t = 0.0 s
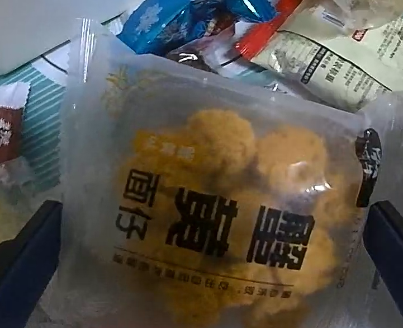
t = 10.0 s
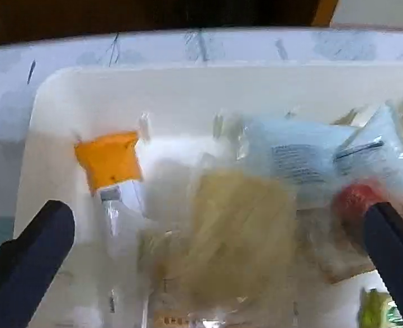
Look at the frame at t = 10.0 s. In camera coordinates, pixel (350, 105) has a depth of 0.27 metres.
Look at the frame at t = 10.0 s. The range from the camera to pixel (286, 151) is 0.23 metres.
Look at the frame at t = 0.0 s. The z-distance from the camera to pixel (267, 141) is 0.09 metres.
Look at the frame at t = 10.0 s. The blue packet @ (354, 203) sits 0.20 metres from the camera.
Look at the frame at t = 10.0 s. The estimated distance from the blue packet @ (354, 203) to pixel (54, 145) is 0.20 metres.
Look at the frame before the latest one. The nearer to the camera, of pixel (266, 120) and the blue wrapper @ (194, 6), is pixel (266, 120).
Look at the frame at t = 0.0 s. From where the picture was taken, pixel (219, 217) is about 0.09 metres away.
